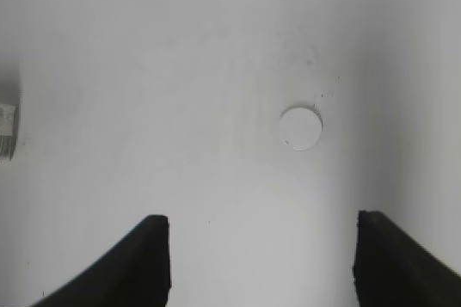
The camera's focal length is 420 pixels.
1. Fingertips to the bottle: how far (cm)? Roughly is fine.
~36 centimetres
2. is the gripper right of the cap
No
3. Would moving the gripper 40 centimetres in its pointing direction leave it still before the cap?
No
